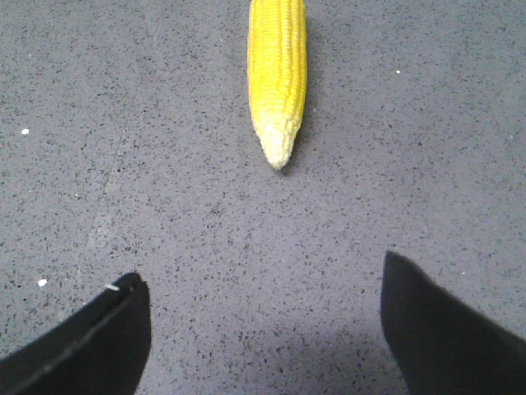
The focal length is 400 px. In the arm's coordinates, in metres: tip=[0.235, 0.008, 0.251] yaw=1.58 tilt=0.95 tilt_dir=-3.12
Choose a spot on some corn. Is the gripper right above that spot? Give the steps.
Corn: pixel (278, 20)
Where the gripper would land: (276, 380)
Error right in the image ≈ 0.011 m
Error up in the image ≈ 0.257 m
Image right, in the arm's axes = (cos(yaw), sin(yaw)) = (cos(1.58), sin(1.58)) = (-0.009, 1.000)
Image up, in the arm's axes = (-sin(yaw), cos(yaw)) = (-1.000, -0.009)
Move = error right * image right + error up * image up = 0.011 * (-0.009, 1.000) + 0.257 * (-1.000, -0.009) = (-0.257, 0.009) m
New position = tip + move = (0.235, 0.008) + (-0.257, 0.009) = (-0.022, 0.017) m
Distance to move = sqrt((-0.257)^2 + 0.009^2) = 0.257 m
Lined up (within 0.02 m)? 0.257 >= 0.02, so no
